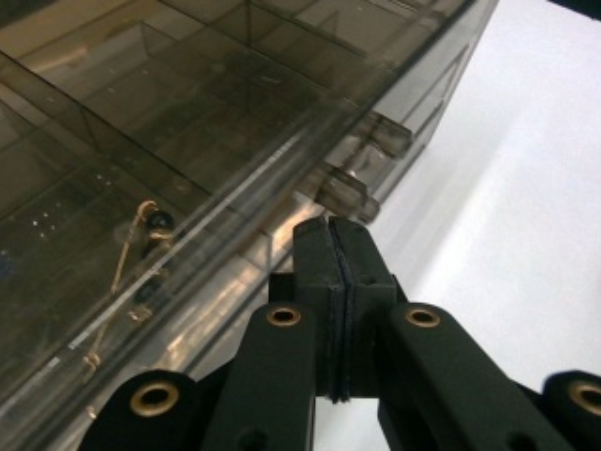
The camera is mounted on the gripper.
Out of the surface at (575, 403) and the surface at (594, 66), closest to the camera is the surface at (575, 403).
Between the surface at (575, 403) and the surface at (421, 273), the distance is 142 millimeters.
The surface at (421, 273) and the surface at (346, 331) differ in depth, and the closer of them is the surface at (346, 331).
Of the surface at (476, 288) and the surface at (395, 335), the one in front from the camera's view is the surface at (395, 335).
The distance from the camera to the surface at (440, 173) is 229 millimeters.
